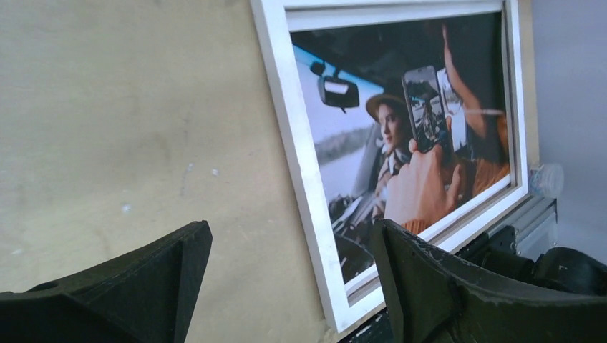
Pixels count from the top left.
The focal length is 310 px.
Q: Is it pixel (x=565, y=201) or pixel (x=162, y=83) that's farther from the camera?
[1] pixel (x=162, y=83)
[2] pixel (x=565, y=201)
A: 2
Q: Which one's further back, pixel (x=329, y=210) or pixel (x=229, y=109)?
[1] pixel (x=229, y=109)
[2] pixel (x=329, y=210)
A: 2
Q: Find the depth of pixel (x=36, y=67).
[1] 0.19m
[2] 0.42m
A: 1
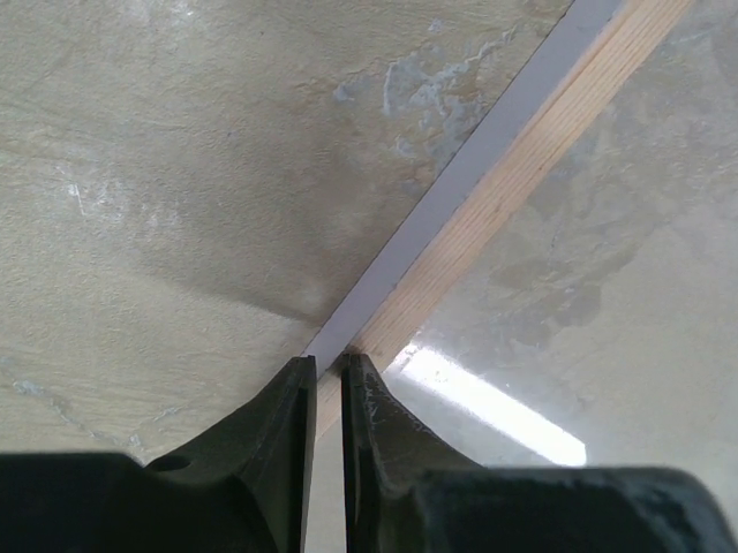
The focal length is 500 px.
Q: Is it pixel (x=633, y=348) or pixel (x=194, y=173) that's farther from the camera?
[1] pixel (x=194, y=173)
[2] pixel (x=633, y=348)
A: 2
Q: Which one's further back, pixel (x=586, y=86) or pixel (x=614, y=211)?
[1] pixel (x=586, y=86)
[2] pixel (x=614, y=211)
A: 2
Q: Find the depth of pixel (x=504, y=174).
[1] 0.11m
[2] 0.30m
[3] 0.15m
[4] 0.21m
A: 3
